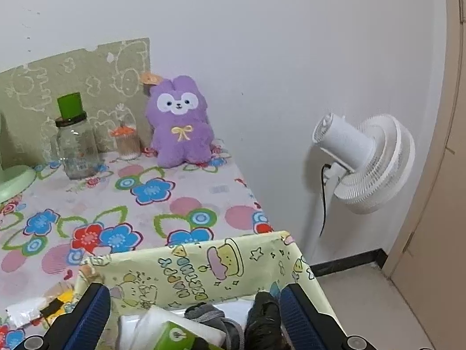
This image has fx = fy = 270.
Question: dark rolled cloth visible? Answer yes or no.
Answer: yes

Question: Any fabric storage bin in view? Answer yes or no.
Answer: yes

